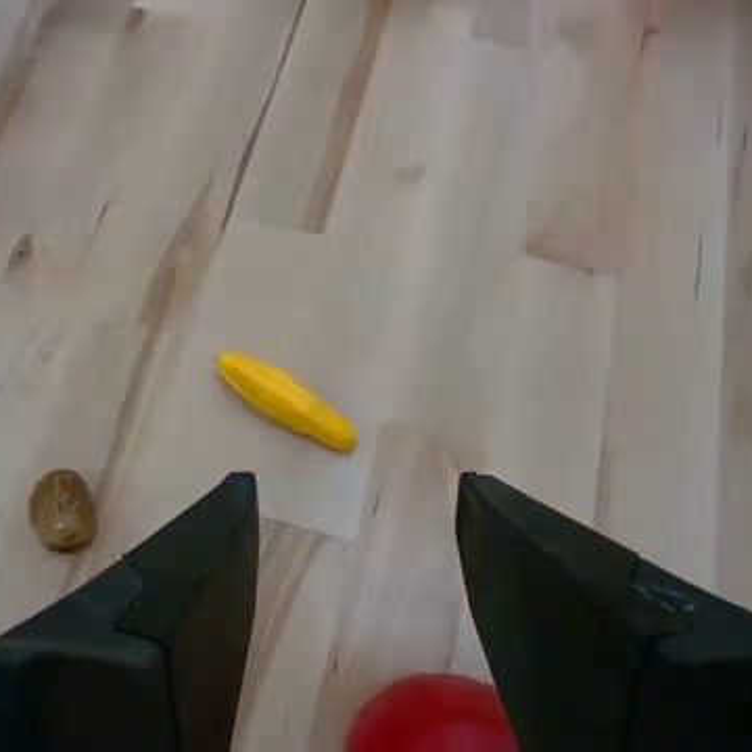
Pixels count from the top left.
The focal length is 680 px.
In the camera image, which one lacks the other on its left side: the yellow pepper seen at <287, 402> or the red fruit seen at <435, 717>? the yellow pepper
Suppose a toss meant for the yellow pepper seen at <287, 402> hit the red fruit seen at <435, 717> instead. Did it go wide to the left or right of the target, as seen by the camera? right
